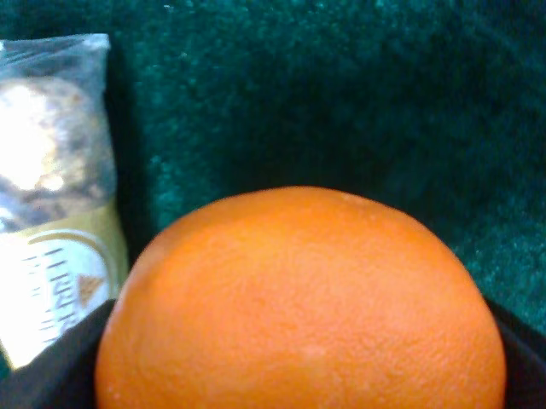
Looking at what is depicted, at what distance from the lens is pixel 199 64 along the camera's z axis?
153mm

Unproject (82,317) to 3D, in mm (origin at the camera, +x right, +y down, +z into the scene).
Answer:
(-51, 31, 139)

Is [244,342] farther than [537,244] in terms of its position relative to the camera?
No

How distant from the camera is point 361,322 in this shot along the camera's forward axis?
0.075 meters

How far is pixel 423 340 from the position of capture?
0.250 feet

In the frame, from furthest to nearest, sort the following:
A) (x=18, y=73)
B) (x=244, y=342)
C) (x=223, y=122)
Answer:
(x=223, y=122) > (x=18, y=73) > (x=244, y=342)

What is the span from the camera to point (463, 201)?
0.551 feet

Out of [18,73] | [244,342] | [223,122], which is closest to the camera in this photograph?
[244,342]

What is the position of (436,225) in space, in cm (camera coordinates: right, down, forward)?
(5.3, 0.8, 17.0)

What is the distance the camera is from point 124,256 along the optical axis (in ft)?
0.504

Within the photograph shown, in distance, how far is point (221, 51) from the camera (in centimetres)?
15.2

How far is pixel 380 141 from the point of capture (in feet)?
0.529

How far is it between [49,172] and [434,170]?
0.368ft

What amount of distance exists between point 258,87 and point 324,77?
0.066 feet

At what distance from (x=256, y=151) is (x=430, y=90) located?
0.183 ft

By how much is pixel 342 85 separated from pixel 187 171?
0.054 meters

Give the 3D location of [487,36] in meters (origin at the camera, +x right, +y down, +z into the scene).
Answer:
(0.064, -0.049, 0.155)

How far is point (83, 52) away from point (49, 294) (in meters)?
0.064

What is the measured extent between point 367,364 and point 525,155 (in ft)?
0.389

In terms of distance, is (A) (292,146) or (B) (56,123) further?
(A) (292,146)

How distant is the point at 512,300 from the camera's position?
7.02 inches

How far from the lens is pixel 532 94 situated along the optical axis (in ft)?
0.524

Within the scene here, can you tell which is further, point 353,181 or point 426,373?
point 353,181
